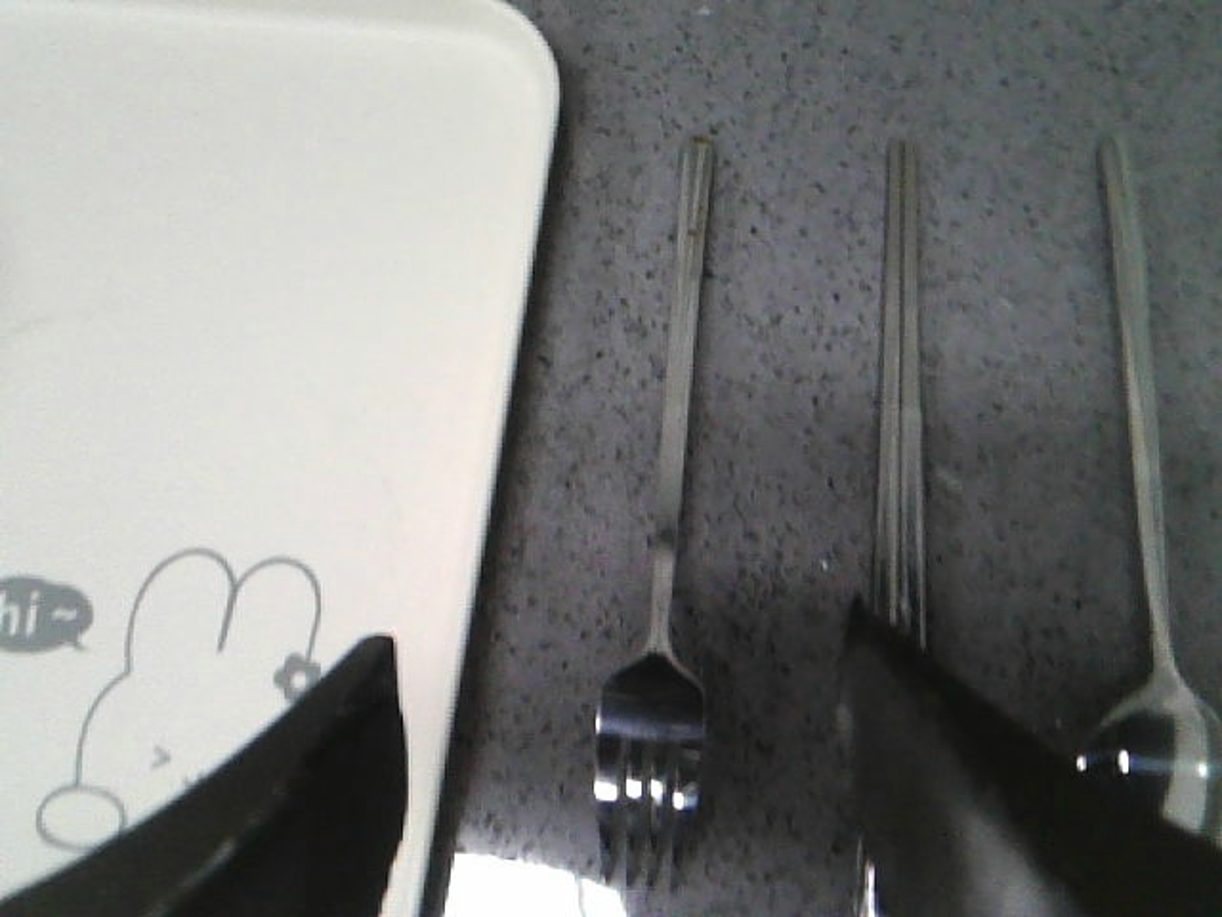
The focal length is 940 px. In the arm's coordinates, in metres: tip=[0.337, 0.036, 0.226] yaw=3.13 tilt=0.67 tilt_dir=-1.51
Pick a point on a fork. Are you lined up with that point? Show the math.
Fork: pixel (652, 705)
Going straight down, the gripper lands at: (654, 715)
Offset right in the picture ≈ -0.001 m
Offset up in the picture ≈ 0.002 m
Picture right, in the arm's axes = (cos(yaw), sin(yaw)) = (cos(3.13), sin(3.13)) = (-1.000, 0.012)
Picture up, in the arm's axes = (-sin(yaw), cos(yaw)) = (-0.012, -1.000)
Move = offset right × picture right + offset up × picture up = -0.001 × (-1.000, 0.012) + 0.002 × (-0.012, -1.000) = (0.001, -0.002) m
Goal = tip + move = (0.337, 0.036) + (0.001, -0.002) = (0.338, 0.034) m
Length of the move = √(0.001² + (-0.002)²) = 0.002 m
Lined up (within 0.02 m)? 0.002 < 0.02, so yes
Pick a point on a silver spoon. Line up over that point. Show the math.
Silver spoon: pixel (1156, 746)
Going straight down, the gripper lands at: (654, 715)
Offset right in the picture ≈ 0.107 m
Offset up in the picture ≈ -0.008 m
Picture right, in the arm's axes = (cos(yaw), sin(yaw)) = (cos(3.13), sin(3.13)) = (-1.000, 0.012)
Picture up, in the arm's axes = (-sin(yaw), cos(yaw)) = (-0.012, -1.000)
Move = offset right × picture right + offset up × picture up = 0.107 × (-1.000, 0.012) + (-0.008) × (-0.012, -1.000) = (-0.107, 0.009) m
Goal = tip + move = (0.337, 0.036) + (-0.107, 0.009) = (0.230, 0.045) m
Length of the move = √((-0.107)² + 0.009²) = 0.107 m
Lined up to begin with (within 0.02 m)? 0.107 ≥ 0.02, so no
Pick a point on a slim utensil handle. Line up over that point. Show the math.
Slim utensil handle: pixel (697, 153)
Going straight down, the gripper lands at: (654, 715)
Offset right in the picture ≈ 0.016 m
Offset up in the picture ≈ 0.148 m
Picture right, in the arm's axes = (cos(yaw), sin(yaw)) = (cos(3.13), sin(3.13)) = (-1.000, 0.012)
Picture up, in the arm's axes = (-sin(yaw), cos(yaw)) = (-0.012, -1.000)
Move = offset right × picture right + offset up × picture up = 0.016 × (-1.000, 0.012) + 0.148 × (-0.012, -1.000) = (-0.018, -0.148) m
Goal = tip + move = (0.337, 0.036) + (-0.018, -0.148) = (0.319, -0.112) m
Length of the move = √((-0.018)² + (-0.148)²) = 0.149 m
Lined up to begin with (within 0.02 m)? 0.149 ≥ 0.02, so no
